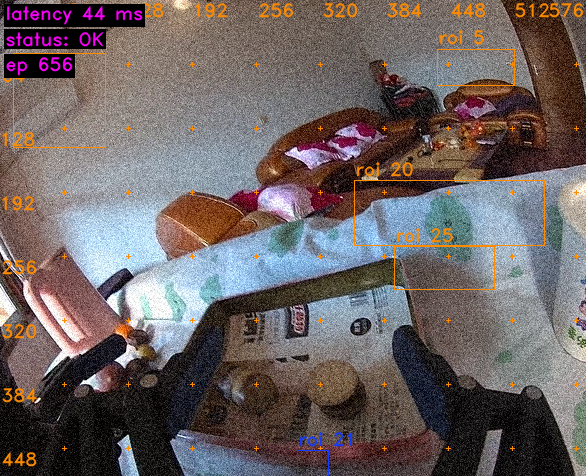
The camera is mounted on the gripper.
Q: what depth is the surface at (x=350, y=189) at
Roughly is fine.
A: Roughly 2.2 metres from the viewpoint.
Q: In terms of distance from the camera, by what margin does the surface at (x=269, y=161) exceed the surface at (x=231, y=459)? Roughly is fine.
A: It's 2.5 metres farther away.
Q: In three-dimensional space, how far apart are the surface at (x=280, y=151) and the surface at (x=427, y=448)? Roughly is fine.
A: roughly 2.8 metres
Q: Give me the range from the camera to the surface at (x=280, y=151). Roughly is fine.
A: The depth is 2.6 metres.
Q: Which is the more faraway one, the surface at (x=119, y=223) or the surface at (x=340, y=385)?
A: The surface at (x=119, y=223) is further away.
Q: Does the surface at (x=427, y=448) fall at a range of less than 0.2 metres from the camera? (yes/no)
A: yes
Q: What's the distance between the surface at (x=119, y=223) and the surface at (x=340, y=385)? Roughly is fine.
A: About 2.5 metres, straight-line.
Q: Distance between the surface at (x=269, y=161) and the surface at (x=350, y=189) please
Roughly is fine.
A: Roughly 0.9 metres.
